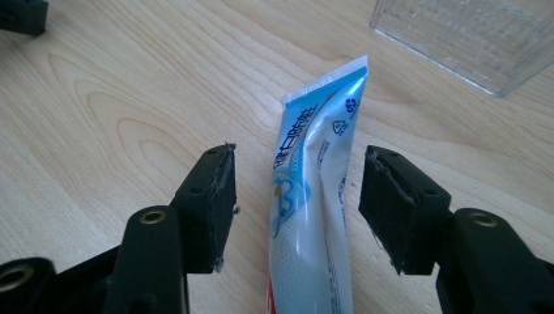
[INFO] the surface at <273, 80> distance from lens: 179 mm
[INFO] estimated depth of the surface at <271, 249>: 112 mm
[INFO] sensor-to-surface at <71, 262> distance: 139 mm
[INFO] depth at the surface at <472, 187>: 153 mm
